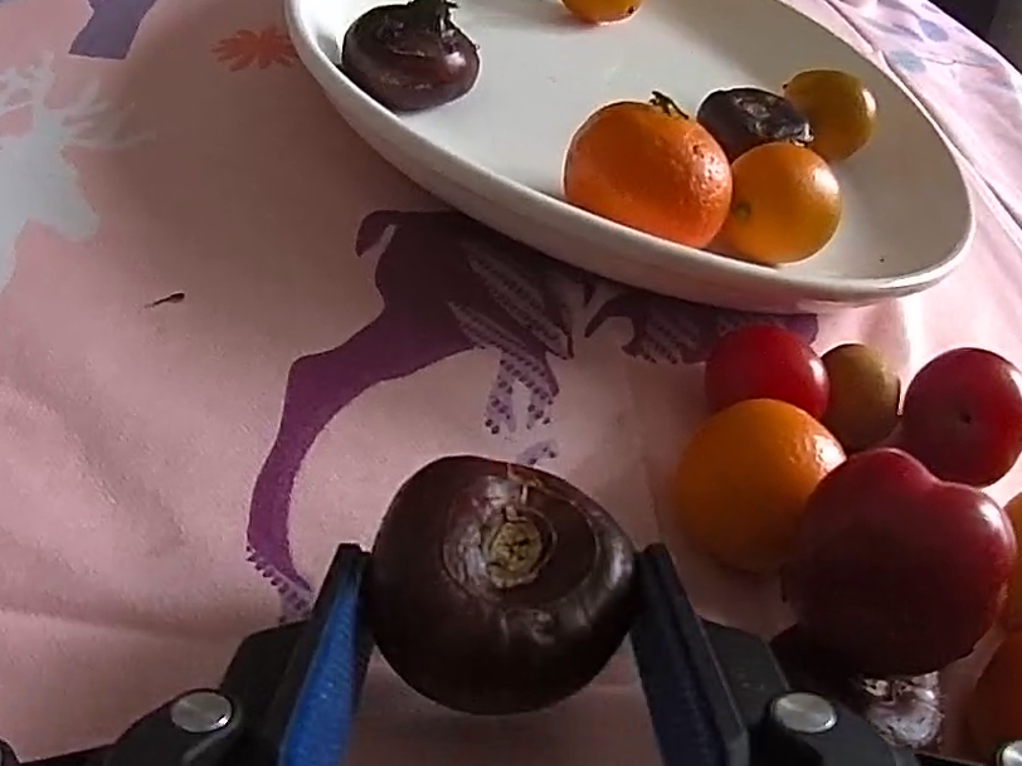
In this photo, the way the dark fruit seen at column 500, row 572 must go, left or right, to reach the small orange seen at column 752, row 464 is right.
Sliding the white oval plate seen at column 514, row 130 over to the small orange seen at column 752, row 464 would move it in the image in this vertical direction: down.
the white oval plate seen at column 514, row 130 is the destination; in depth from the camera, the dark fruit seen at column 500, row 572 goes farther
